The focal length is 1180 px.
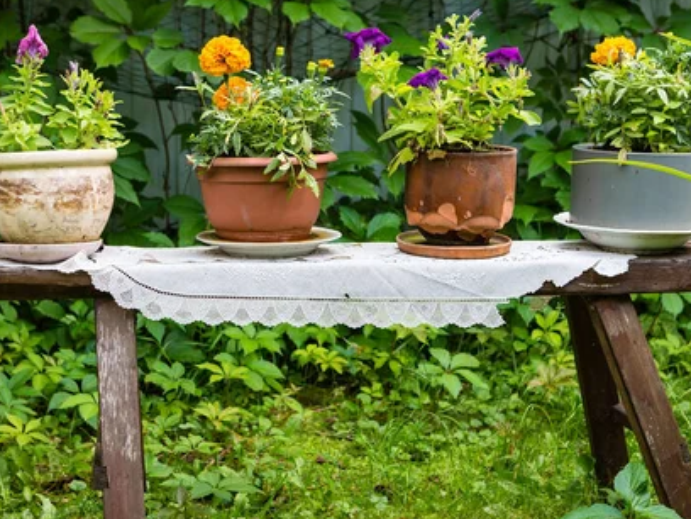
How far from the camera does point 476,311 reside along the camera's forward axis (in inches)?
94.3

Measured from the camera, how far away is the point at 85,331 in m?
3.81

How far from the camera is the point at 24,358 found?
3.81m

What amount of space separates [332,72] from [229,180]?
2020 millimetres

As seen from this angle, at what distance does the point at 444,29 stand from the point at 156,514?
2182 millimetres

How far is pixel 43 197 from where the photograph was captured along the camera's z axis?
234 cm

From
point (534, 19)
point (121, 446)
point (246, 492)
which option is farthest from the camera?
point (534, 19)

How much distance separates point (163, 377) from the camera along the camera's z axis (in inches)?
143

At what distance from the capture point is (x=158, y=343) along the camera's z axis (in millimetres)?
3820

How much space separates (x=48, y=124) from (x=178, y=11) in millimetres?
1887

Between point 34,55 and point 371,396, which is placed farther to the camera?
point 371,396

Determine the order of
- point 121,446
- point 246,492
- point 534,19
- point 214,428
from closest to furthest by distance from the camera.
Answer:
point 121,446, point 246,492, point 214,428, point 534,19

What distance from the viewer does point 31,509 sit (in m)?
3.05

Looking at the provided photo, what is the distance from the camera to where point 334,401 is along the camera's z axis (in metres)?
3.92

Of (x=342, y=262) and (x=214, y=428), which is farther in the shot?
(x=214, y=428)

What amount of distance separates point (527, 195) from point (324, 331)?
2.87 feet

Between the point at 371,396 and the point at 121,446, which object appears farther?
the point at 371,396

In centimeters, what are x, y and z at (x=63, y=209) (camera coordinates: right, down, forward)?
(-56, -10, 236)

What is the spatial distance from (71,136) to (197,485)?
93 centimetres

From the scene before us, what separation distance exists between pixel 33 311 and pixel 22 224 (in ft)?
5.23

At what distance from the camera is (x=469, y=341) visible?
414cm

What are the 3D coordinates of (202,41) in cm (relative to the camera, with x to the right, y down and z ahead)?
(-51, -77, 418)

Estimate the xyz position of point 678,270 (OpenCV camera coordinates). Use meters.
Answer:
(0.68, 0.02, 2.41)
